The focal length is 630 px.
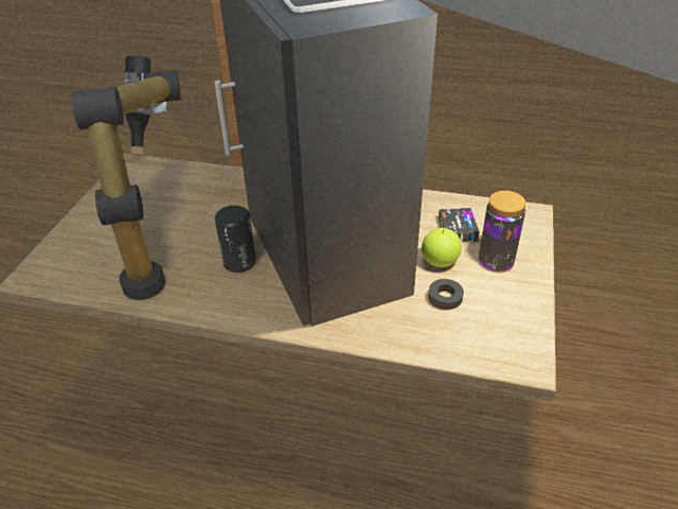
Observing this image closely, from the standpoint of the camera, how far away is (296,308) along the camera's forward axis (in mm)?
1141

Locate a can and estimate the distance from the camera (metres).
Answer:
(235, 239), 1.177 metres

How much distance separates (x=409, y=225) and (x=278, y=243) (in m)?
0.244

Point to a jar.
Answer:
(501, 230)

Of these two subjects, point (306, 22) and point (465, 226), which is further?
point (465, 226)

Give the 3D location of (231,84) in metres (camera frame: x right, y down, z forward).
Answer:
(-0.194, -0.306, 1.133)

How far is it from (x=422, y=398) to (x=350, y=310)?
1119 millimetres

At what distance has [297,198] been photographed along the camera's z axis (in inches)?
37.21

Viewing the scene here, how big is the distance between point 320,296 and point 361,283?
7.8cm

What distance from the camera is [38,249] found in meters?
1.302

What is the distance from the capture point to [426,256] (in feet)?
3.984

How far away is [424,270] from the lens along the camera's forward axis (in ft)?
4.040

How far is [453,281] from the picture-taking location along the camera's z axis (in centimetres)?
117.9

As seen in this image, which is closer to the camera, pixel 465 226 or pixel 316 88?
pixel 316 88

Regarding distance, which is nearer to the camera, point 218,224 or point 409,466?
point 218,224

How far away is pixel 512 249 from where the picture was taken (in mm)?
1189

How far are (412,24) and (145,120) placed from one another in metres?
0.891

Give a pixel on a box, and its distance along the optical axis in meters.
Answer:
(460,223), 1.300 meters

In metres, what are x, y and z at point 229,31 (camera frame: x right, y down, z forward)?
(-0.185, -0.376, 1.060)

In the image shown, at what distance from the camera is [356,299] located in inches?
44.32
